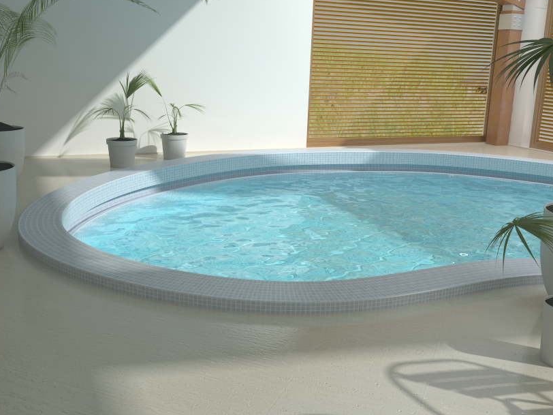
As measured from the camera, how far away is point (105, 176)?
713 cm

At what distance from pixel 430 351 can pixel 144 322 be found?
162 centimetres

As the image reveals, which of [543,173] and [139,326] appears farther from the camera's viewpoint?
[543,173]

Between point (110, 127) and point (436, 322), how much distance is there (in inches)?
260

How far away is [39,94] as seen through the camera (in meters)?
8.48

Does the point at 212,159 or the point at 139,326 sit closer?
the point at 139,326

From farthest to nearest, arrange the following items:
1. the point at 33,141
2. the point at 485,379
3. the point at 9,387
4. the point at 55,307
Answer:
the point at 33,141
the point at 55,307
the point at 485,379
the point at 9,387

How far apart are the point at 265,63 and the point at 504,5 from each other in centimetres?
499

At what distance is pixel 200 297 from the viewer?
3.74m

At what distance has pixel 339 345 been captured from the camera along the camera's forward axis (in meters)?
3.32

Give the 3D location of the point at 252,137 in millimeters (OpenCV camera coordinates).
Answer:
(-400, -1149, 9965)

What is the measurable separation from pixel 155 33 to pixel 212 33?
35.1 inches

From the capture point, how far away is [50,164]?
818 cm

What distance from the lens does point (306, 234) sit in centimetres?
631

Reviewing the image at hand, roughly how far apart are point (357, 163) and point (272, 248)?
4.44 meters

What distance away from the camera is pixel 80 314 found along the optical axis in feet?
11.8

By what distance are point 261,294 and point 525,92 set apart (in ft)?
30.9

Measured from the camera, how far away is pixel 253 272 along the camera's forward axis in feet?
16.8

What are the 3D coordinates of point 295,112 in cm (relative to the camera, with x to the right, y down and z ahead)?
(33, -160, 1018)

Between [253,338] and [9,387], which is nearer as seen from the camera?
[9,387]

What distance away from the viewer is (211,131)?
9650mm

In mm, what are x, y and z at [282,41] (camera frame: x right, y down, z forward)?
(94, -2694, 9784)

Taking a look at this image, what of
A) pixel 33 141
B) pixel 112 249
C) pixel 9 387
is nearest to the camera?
pixel 9 387
